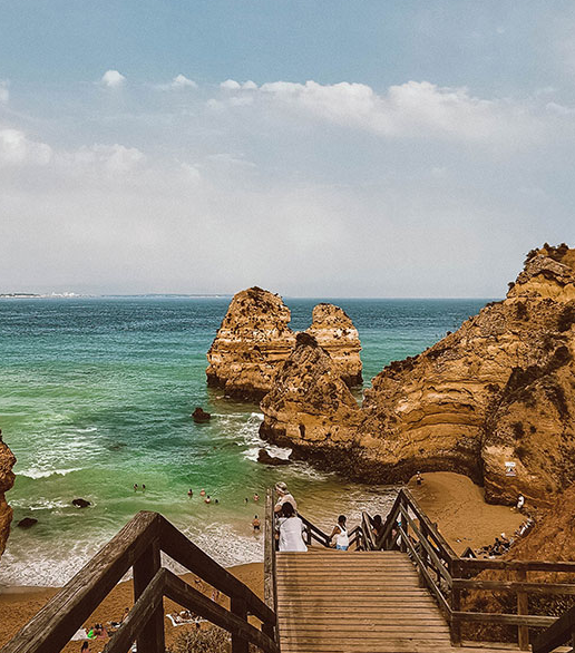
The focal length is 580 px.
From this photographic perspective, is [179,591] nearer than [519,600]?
Yes

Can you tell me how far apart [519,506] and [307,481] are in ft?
34.5

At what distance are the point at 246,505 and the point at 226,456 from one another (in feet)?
26.4

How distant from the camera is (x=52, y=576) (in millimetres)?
21637

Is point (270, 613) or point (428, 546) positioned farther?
point (428, 546)

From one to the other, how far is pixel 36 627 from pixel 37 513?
28.1 meters

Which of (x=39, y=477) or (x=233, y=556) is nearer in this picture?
(x=233, y=556)

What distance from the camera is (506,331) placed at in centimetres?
3195

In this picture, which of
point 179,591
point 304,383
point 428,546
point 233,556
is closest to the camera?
point 179,591

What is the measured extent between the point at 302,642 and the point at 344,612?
1.18 m

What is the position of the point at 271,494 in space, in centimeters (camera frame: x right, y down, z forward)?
(-40, 306, 1114)

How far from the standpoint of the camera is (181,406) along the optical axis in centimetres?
5149

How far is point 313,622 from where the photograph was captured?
10148 mm

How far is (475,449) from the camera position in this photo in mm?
30884

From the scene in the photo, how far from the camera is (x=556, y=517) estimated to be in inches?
503

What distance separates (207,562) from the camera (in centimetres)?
393

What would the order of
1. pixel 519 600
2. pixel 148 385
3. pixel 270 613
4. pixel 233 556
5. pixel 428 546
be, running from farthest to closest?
pixel 148 385, pixel 233 556, pixel 428 546, pixel 519 600, pixel 270 613

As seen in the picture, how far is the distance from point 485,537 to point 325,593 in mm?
15001

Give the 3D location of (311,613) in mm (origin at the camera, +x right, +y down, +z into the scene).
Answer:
(290, 4779, 10437)

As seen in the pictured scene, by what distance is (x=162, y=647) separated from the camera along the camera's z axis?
3355mm

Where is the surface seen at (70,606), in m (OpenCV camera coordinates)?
(-0.87, 1.09, 2.30)

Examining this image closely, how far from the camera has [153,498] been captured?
29.6m

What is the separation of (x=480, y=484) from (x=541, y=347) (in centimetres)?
703
